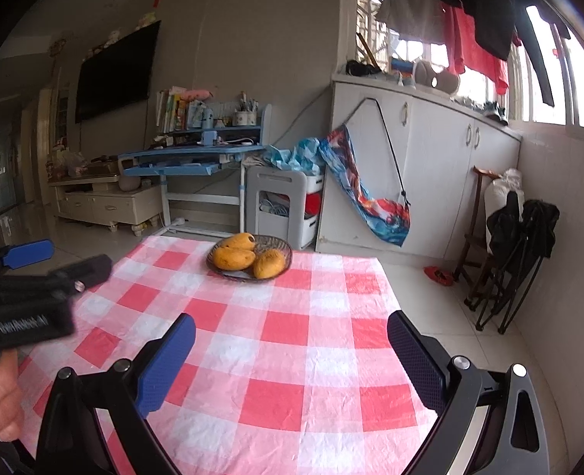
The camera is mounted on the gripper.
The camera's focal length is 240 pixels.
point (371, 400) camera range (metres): 0.18
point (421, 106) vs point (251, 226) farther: point (251, 226)
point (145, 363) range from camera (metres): 0.06
